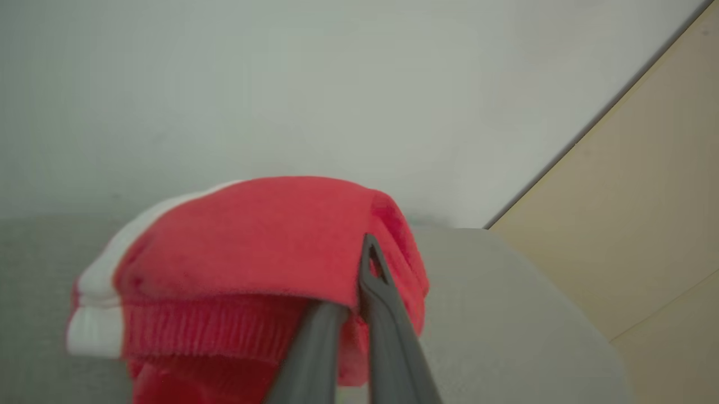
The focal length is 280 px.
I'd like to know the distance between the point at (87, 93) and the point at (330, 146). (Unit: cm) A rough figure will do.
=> 28 centimetres
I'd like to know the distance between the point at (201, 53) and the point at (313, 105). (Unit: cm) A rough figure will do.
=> 14 centimetres
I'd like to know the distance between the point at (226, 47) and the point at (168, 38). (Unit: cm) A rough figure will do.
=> 5 centimetres
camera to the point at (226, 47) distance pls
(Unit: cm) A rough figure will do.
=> 28 centimetres
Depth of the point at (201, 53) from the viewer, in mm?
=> 270 millimetres
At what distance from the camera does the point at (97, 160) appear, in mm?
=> 294 millimetres
